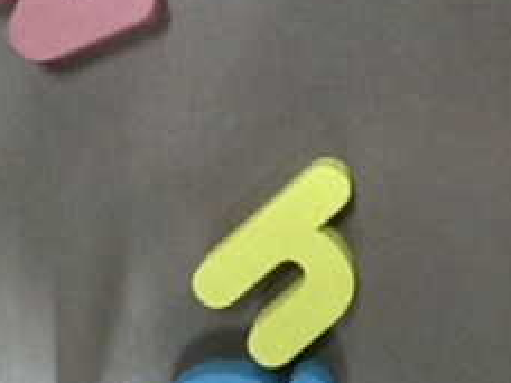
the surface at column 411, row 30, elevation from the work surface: 0.0 cm
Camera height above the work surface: 15.6 cm
